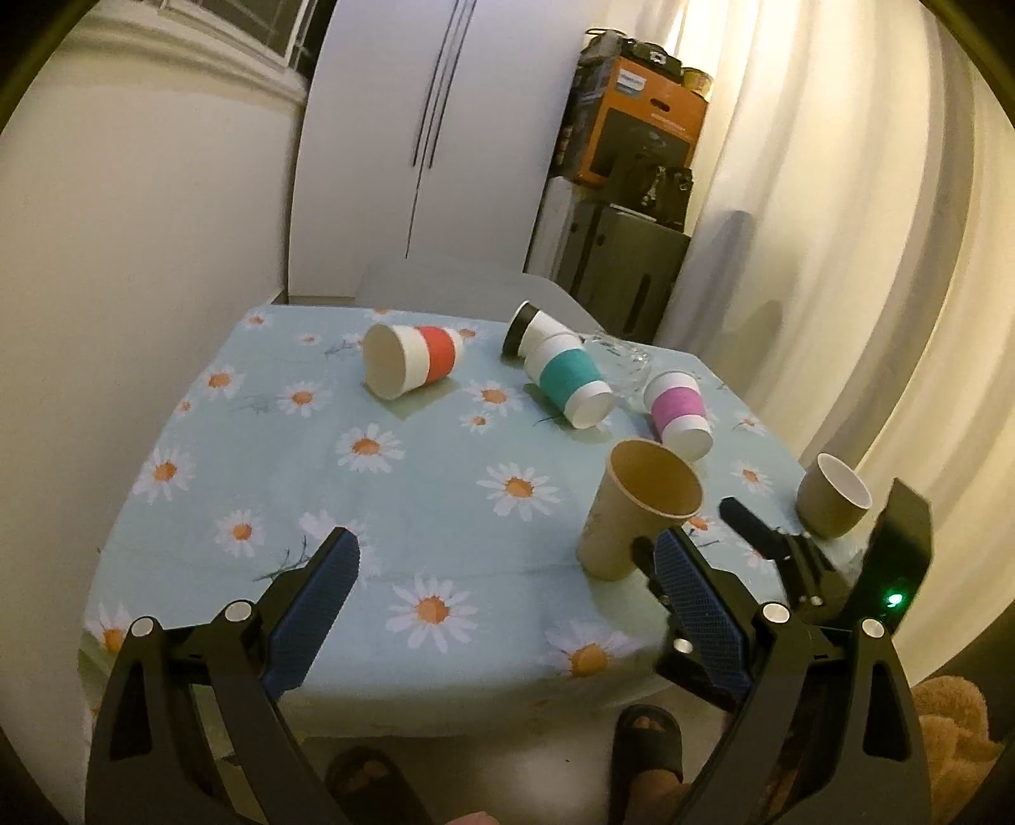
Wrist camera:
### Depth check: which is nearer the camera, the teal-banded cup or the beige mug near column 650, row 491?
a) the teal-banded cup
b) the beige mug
b

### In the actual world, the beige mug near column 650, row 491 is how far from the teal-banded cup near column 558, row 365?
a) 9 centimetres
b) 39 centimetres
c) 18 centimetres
c

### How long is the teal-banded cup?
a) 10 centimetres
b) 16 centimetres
a

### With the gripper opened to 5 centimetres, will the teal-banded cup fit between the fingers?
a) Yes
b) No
b

